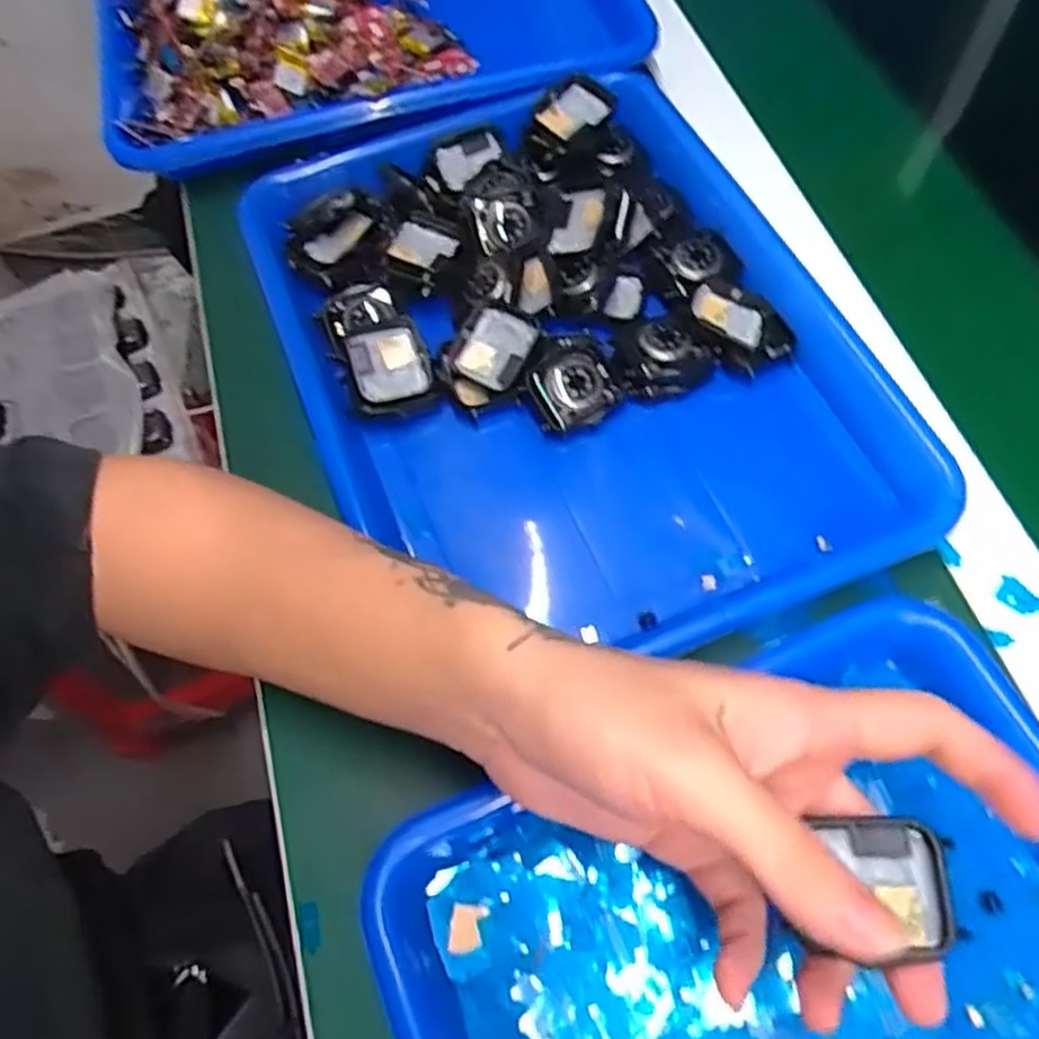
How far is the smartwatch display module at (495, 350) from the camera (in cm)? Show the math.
Edges: (512, 312), (474, 383)
Physical span ≈ 4.0 cm
Span in pixels = √((512 − 474)² + (383 − 312)²) = 81 px
Focal length ≈ 800 px
Depth = focal length × physical span / span in pixels = 800 × 4.0 / 81 = 39.5 cm
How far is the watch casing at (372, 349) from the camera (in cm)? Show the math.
Edges: (351, 286), (406, 412)
Physical span ≈ 6.9 cm
Span in pixels = √((406 − 351)² + (412 − 286)²) = 137 px
Depth = focal length × physical span / span in pixels = 800 × 6.9 / 137 = 40.3 cm
